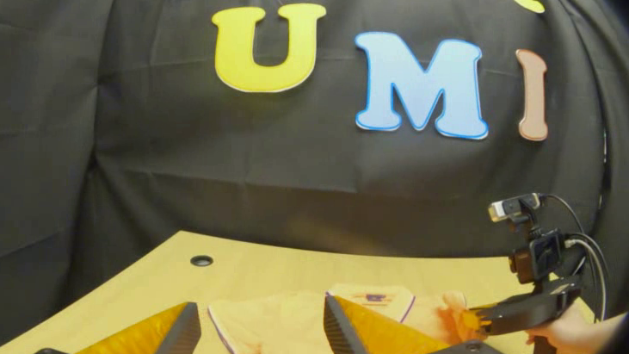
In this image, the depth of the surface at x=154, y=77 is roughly 755 mm.
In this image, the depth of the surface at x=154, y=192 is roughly 802 mm.
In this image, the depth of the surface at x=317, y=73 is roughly 715 mm.
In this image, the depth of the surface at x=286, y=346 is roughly 369 mm.
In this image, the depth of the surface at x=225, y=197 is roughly 781 mm.
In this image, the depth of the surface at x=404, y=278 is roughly 631 mm.
